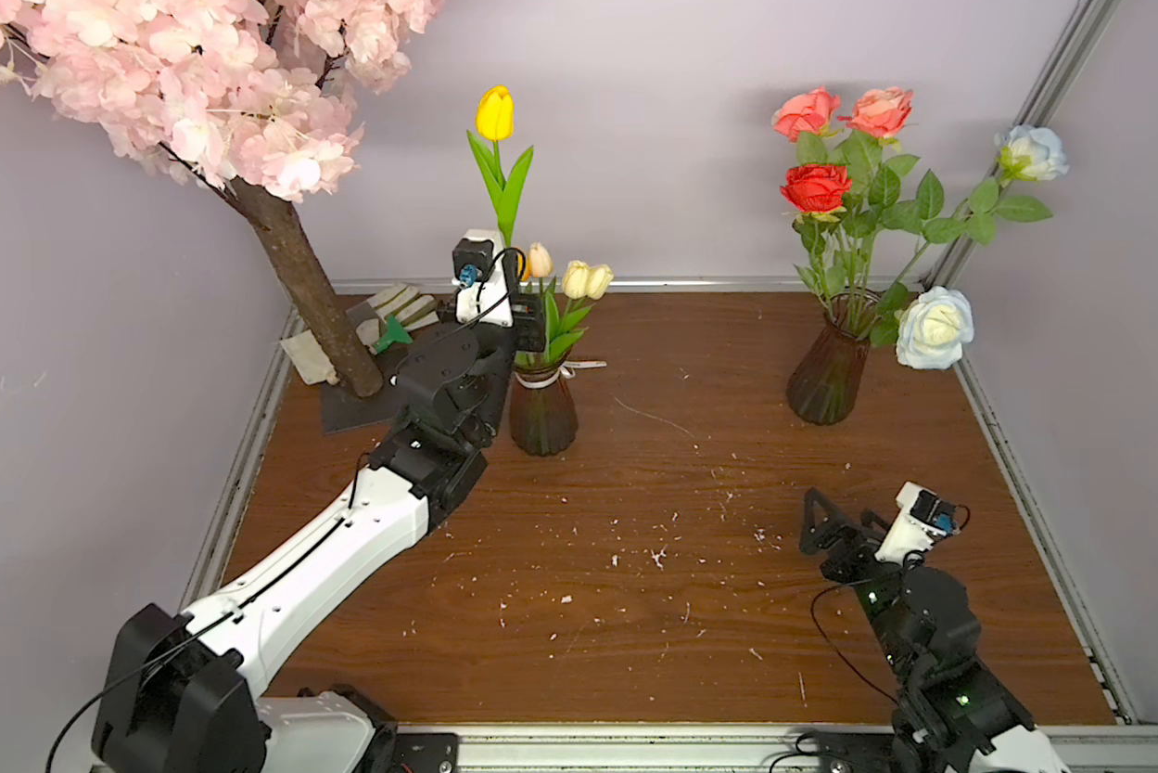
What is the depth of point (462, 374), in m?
0.531
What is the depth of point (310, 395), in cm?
108.9
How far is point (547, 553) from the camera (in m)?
0.913
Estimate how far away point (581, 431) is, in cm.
103.9
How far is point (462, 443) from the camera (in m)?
0.580
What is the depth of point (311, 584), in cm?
46.2
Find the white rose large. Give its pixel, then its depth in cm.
(930, 334), 70.6 cm
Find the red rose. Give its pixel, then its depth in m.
(816, 192), 0.792 m
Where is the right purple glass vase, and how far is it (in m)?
(826, 380), 0.975 m
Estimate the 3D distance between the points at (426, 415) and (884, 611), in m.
0.514
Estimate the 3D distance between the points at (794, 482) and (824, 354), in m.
0.191
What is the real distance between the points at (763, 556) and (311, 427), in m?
0.706
